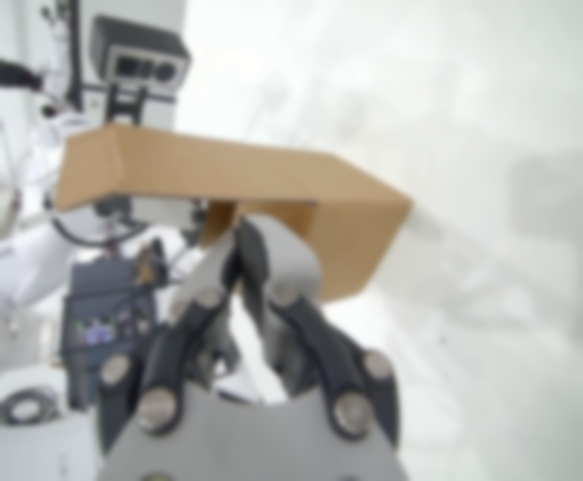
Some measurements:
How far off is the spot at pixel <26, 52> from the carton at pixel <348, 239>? 634.3 cm.
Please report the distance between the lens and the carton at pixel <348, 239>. 15.6 cm.
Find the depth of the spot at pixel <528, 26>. 11.3 cm.
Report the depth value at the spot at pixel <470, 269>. 14.6 cm.
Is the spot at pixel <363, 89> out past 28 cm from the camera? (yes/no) No.
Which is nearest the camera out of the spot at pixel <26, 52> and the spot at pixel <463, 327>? The spot at pixel <463, 327>.
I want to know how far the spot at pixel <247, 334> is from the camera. 36.0 cm.
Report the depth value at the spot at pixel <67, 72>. 133.2 cm.
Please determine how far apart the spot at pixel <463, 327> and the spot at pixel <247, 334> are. 27.4 cm.
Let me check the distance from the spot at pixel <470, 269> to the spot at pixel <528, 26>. 11.9 cm.
